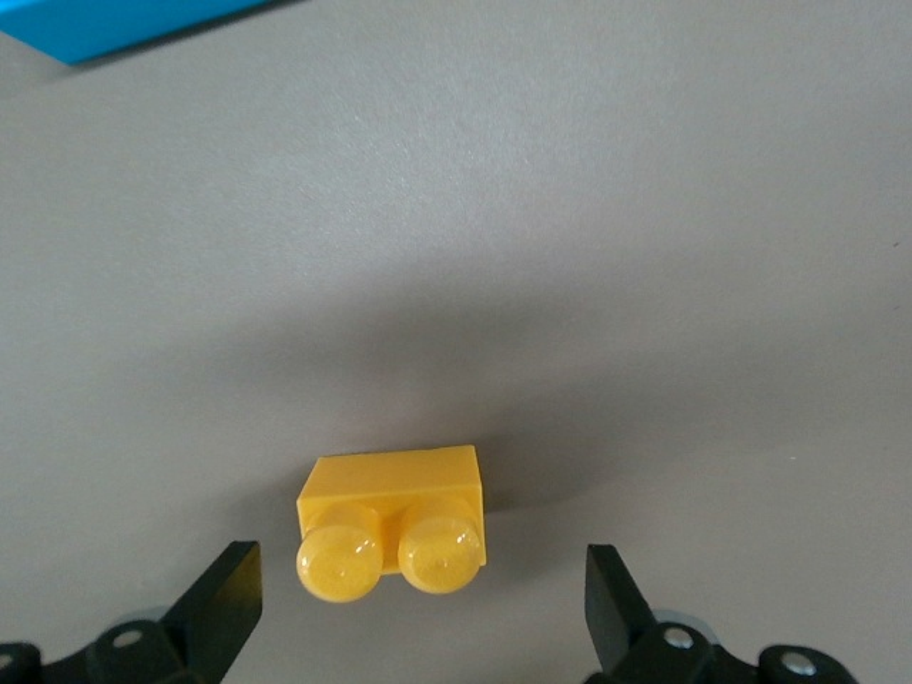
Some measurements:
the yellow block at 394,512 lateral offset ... 1 cm left
